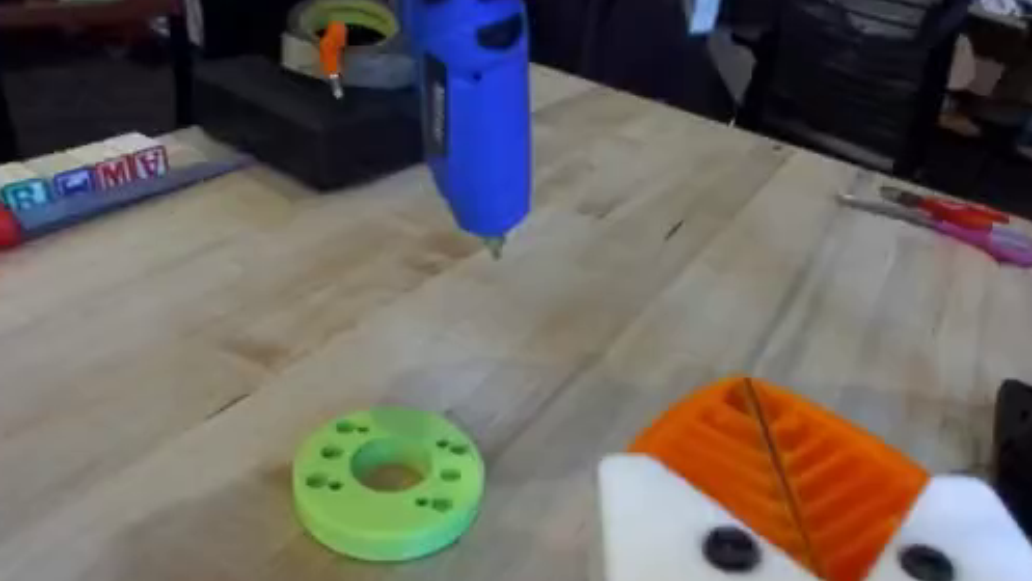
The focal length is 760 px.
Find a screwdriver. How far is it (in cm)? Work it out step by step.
Position in the image: (470, 98)
Edge pixels: (422, 121), (530, 103)
Apparent size = √((530 - 422)² + (121 - 103)²) = 109 px
Physical size ≈ 4.4 cm
Distance = focal length · physical size / apparent size = 760 · 4.4 / 109 = 30.7 cm
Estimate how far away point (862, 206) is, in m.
0.790
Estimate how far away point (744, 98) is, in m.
1.896
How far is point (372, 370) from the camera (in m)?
0.449
